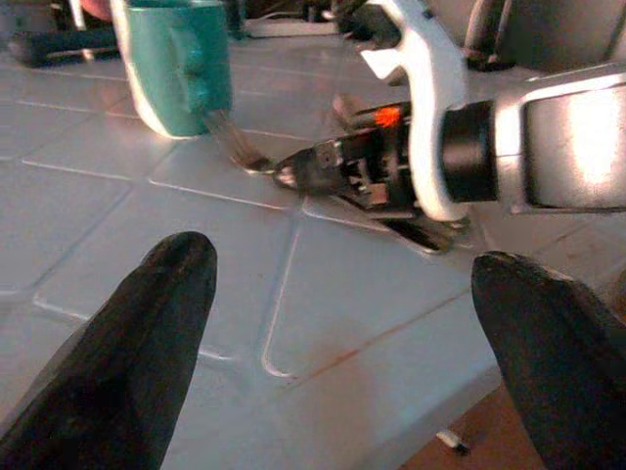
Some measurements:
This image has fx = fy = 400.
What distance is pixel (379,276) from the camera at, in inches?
Somewhere near 8.0 inches.
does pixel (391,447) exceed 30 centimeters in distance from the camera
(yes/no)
no
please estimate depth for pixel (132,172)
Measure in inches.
I'd estimate 10.9 inches.
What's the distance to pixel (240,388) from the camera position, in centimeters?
About 15.0 centimeters from the camera.
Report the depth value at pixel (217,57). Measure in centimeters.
The camera is 28.1 centimeters from pixel (217,57).
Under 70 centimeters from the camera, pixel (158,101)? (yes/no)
yes
